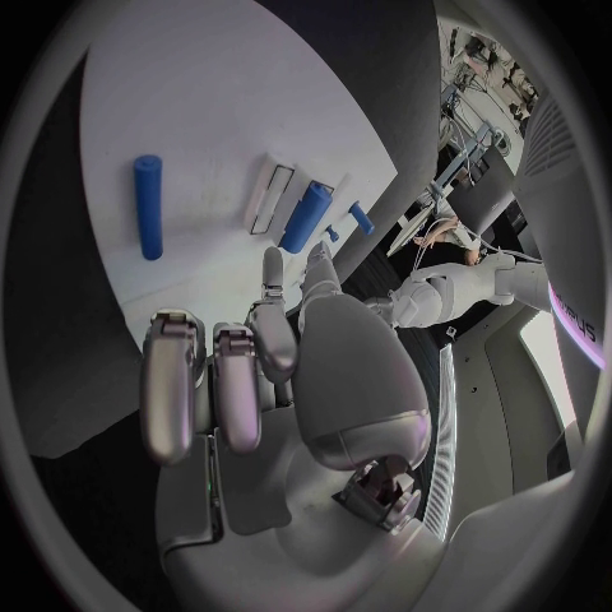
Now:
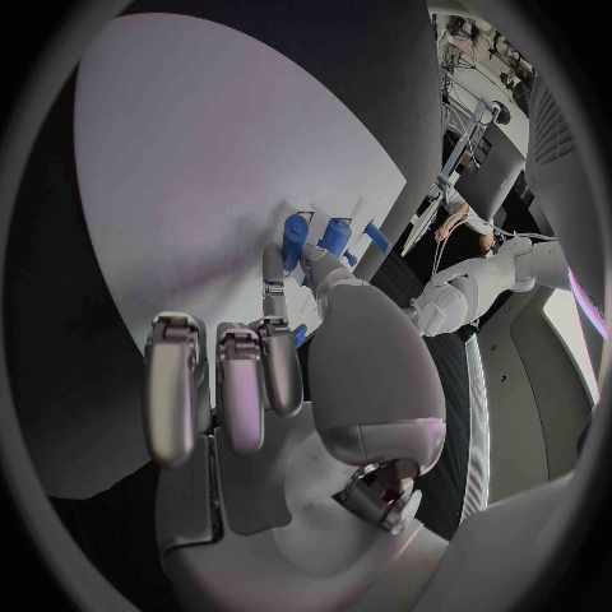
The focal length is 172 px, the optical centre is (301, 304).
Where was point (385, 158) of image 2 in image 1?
[377, 143]
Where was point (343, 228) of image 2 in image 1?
[324, 195]
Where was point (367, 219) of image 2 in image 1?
[353, 199]
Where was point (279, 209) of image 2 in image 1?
[261, 162]
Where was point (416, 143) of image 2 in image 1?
[411, 139]
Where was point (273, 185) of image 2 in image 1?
[259, 136]
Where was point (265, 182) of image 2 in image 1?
[252, 131]
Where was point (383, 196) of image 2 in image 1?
[371, 182]
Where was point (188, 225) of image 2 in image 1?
[172, 155]
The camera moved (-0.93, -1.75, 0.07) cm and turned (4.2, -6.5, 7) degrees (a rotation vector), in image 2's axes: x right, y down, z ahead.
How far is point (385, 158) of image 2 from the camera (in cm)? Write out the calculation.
Same point in image 1: (377, 143)
Lens distortion: too large to triangulate
Depth ≈ 16.2 cm
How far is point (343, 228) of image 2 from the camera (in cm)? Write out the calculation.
Same point in image 1: (324, 195)
Lens distortion: too large to triangulate
Depth ≈ 14.4 cm
